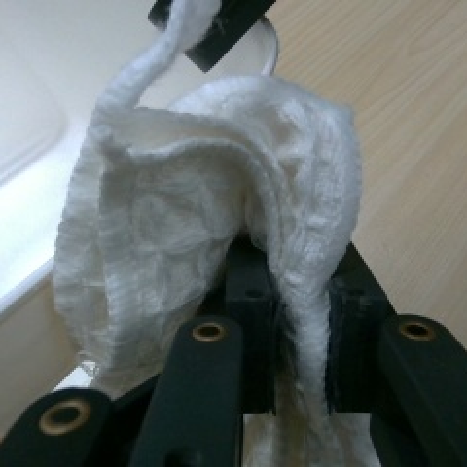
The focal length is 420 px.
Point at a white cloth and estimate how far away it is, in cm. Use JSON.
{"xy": [203, 170], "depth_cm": 8.8}
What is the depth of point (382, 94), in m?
0.317
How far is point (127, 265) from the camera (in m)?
0.089
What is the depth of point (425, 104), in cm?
30.6
